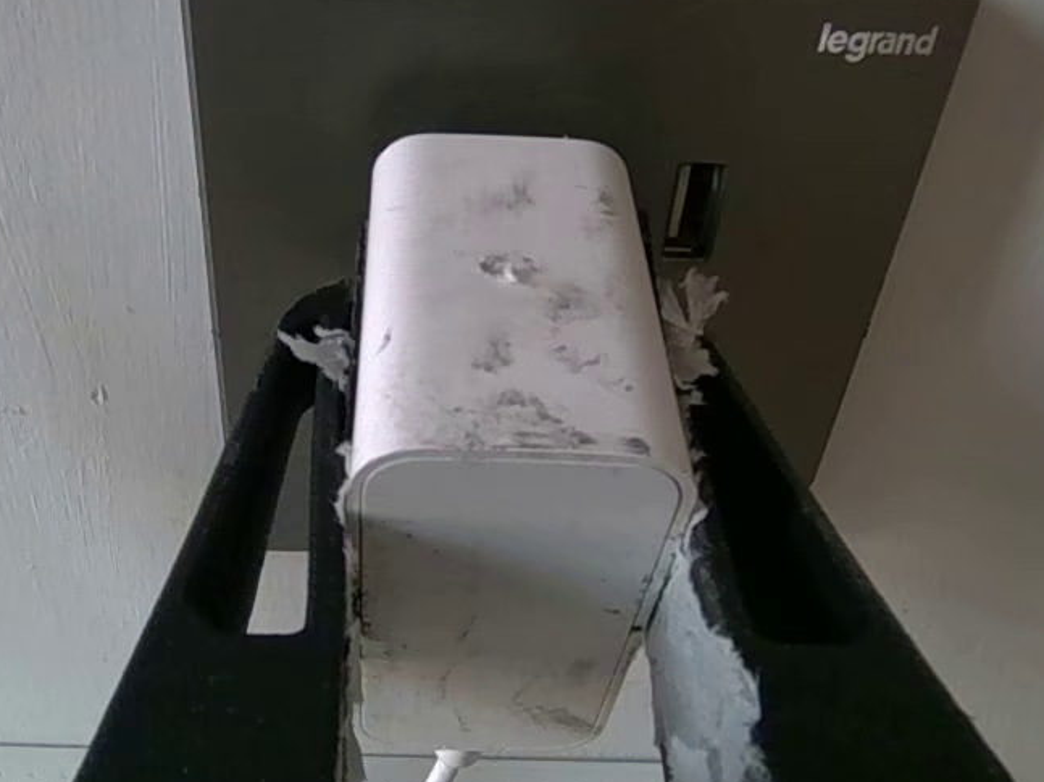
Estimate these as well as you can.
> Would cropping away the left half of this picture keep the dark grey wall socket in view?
yes
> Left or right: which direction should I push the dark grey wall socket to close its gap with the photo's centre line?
left
